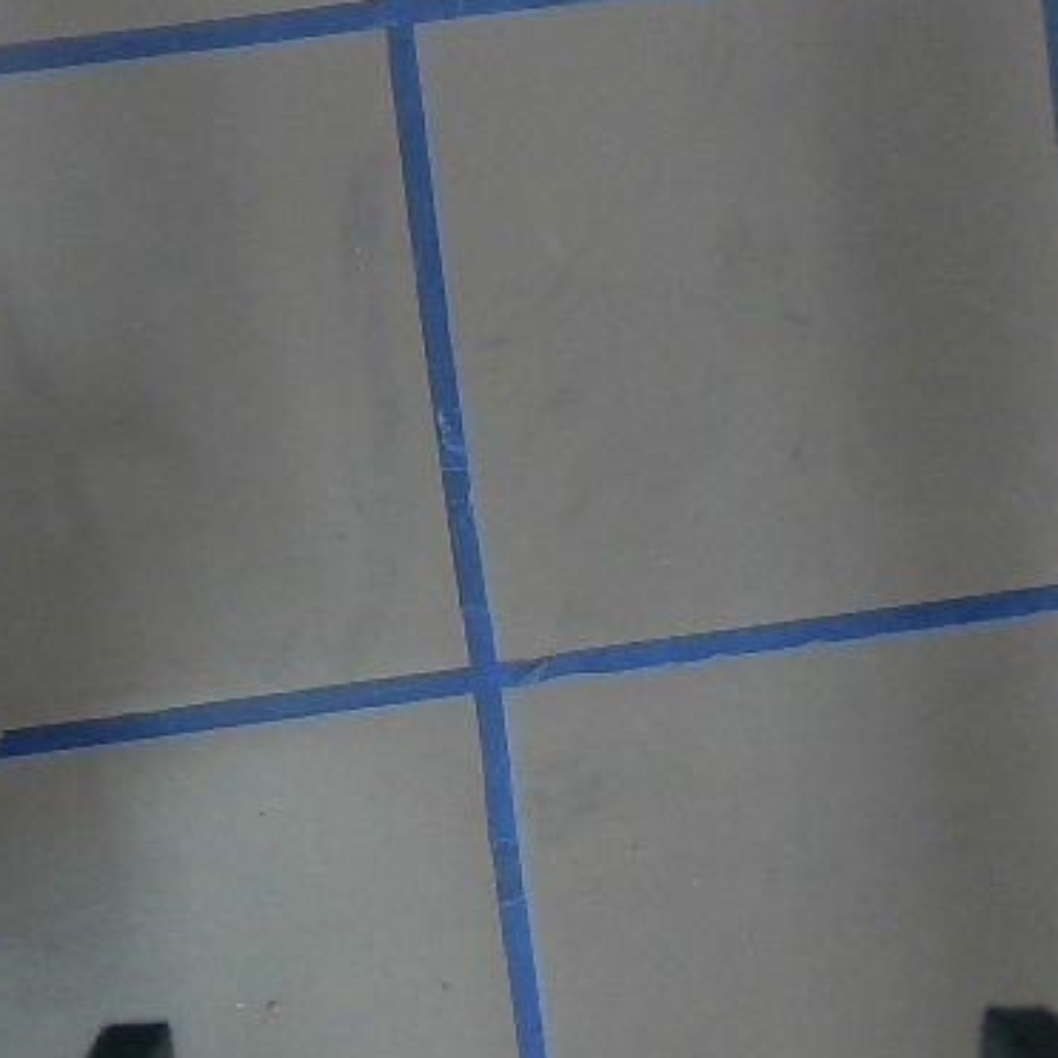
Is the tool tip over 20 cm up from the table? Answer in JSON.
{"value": true}
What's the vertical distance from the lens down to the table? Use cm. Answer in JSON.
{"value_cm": 48.0}
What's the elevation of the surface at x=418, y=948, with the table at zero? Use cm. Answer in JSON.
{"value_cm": 0.0}
